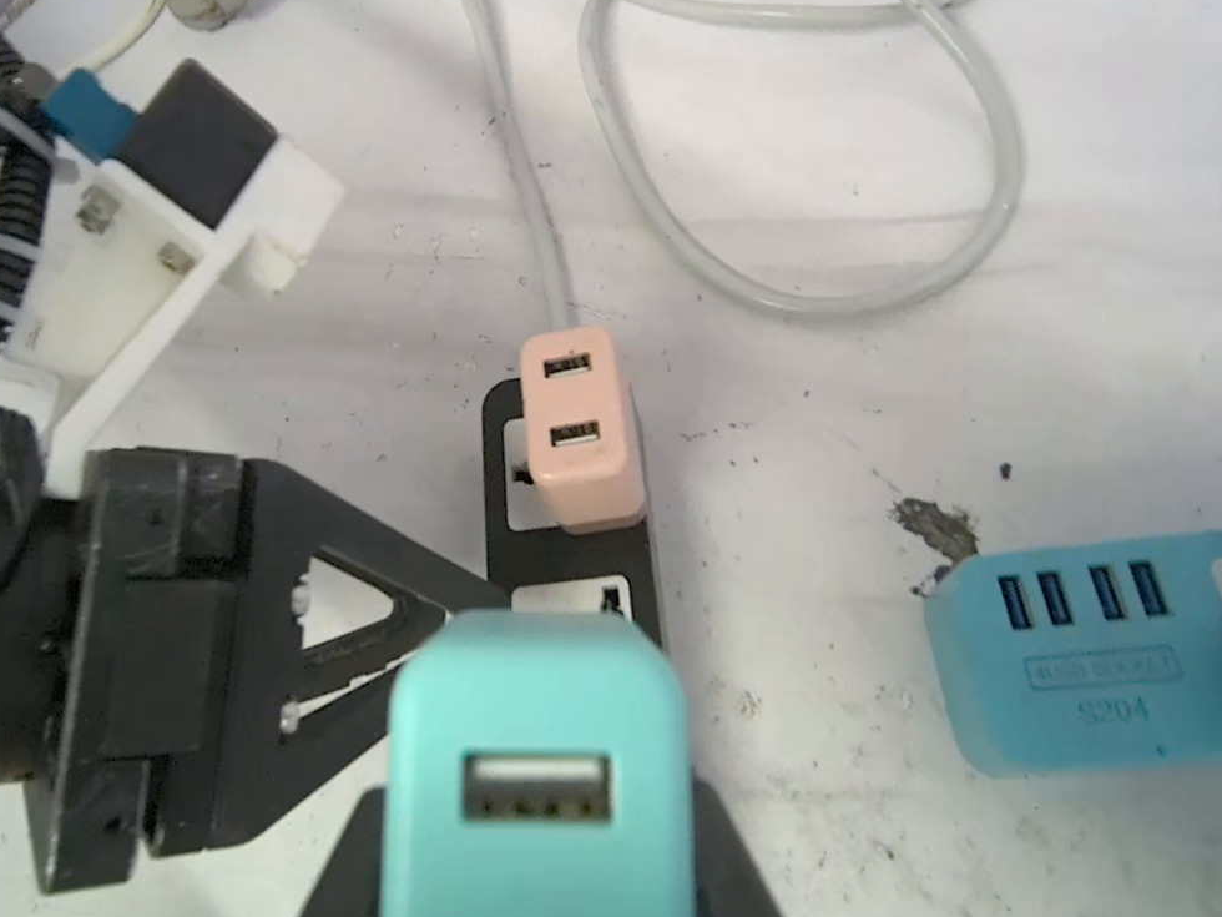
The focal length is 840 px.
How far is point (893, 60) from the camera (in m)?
0.334
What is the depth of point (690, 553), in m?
0.269
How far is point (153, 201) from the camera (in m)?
0.178
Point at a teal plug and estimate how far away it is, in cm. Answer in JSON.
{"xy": [539, 780], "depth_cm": 7.0}
